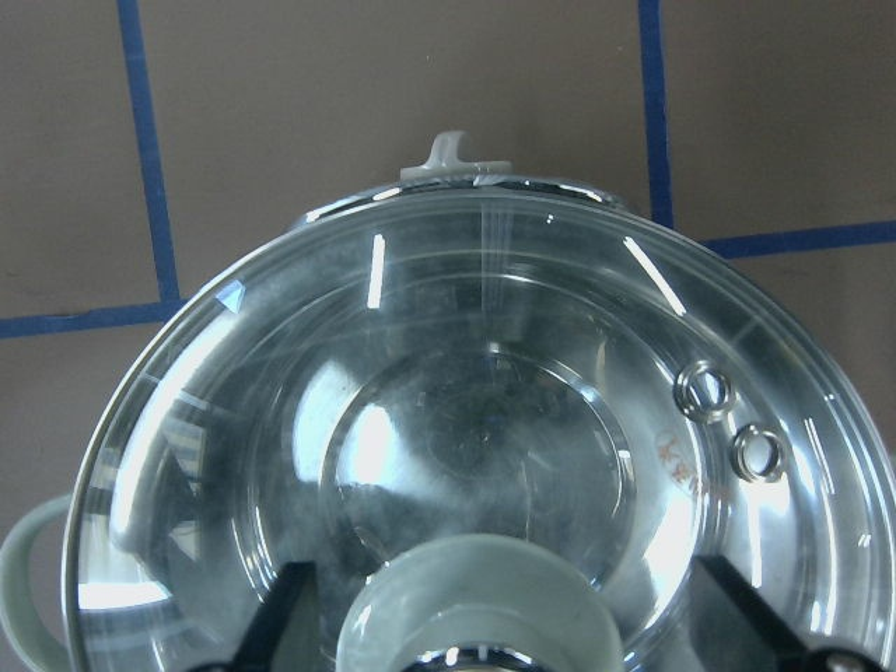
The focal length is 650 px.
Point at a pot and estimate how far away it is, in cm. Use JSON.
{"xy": [478, 364], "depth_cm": 26.7}
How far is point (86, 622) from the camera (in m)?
0.188
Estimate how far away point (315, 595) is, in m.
0.143
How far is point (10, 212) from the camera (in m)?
0.320
